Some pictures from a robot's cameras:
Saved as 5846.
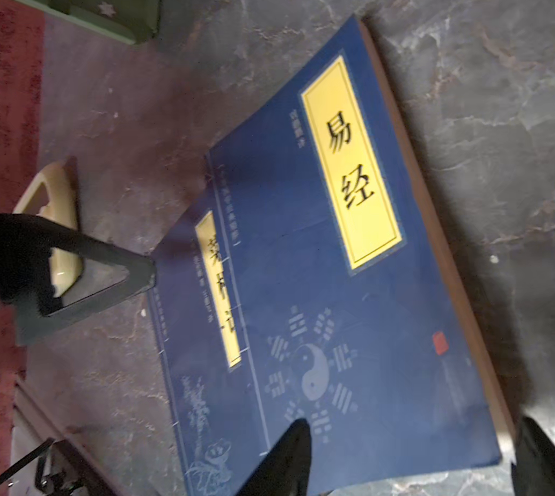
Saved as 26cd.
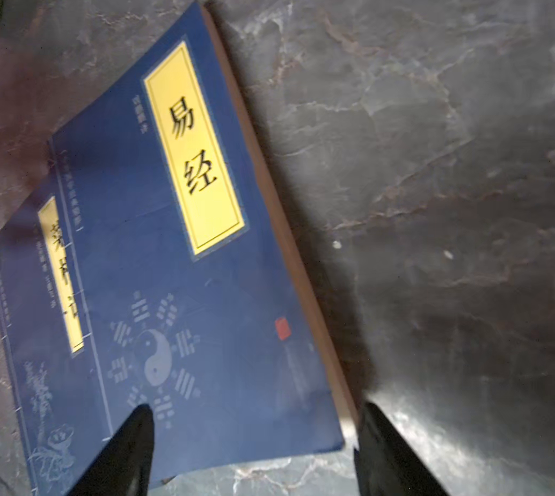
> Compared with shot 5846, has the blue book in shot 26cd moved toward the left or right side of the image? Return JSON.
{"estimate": "left"}
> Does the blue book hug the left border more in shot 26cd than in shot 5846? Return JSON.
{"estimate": "yes"}
